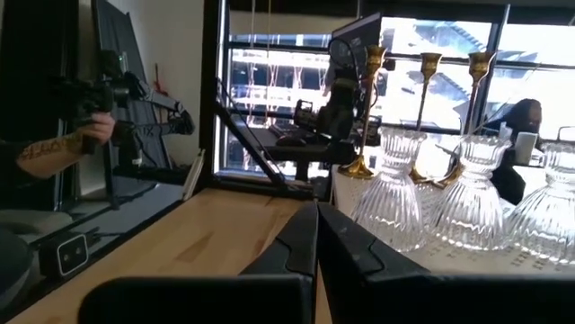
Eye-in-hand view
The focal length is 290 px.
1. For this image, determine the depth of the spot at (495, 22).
about 3425 millimeters
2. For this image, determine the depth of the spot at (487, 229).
about 242 millimeters
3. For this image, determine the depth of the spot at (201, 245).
about 505 millimeters
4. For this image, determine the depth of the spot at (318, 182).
about 862 millimeters
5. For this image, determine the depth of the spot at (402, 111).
about 3568 millimeters
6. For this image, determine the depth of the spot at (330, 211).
about 93 millimeters
